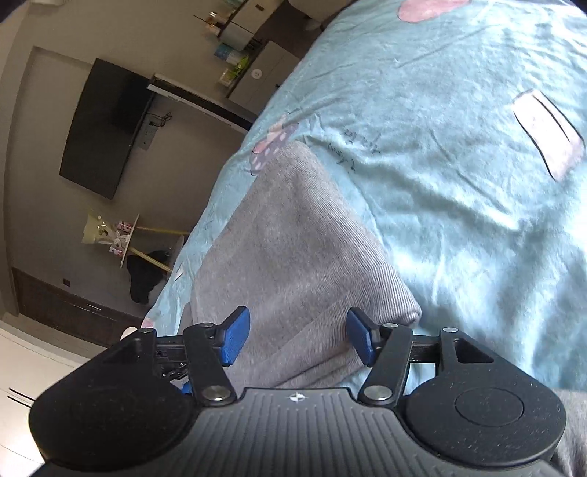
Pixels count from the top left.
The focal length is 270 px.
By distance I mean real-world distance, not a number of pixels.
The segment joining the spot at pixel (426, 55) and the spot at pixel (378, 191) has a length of 16.9 cm.
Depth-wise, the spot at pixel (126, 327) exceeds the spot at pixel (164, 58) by 146.9 cm.
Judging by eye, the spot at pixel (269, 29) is 113.7 cm from the camera.
